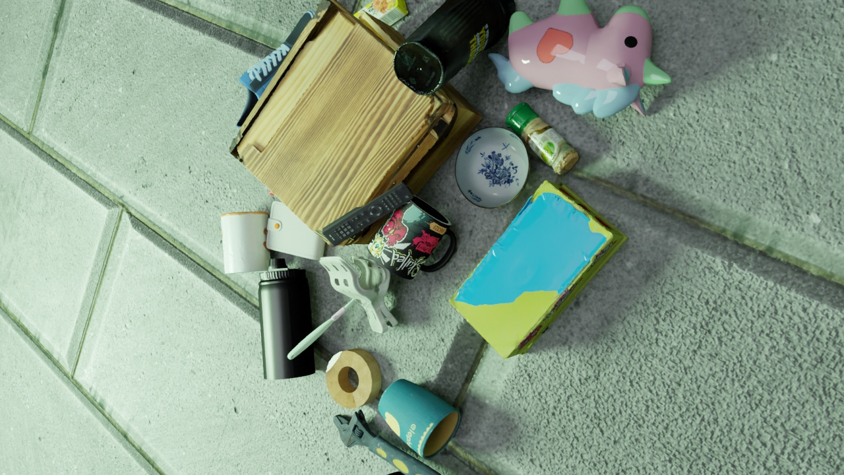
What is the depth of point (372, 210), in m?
0.835
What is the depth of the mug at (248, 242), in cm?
108.3
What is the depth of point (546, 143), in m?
0.803
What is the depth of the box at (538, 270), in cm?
81.1
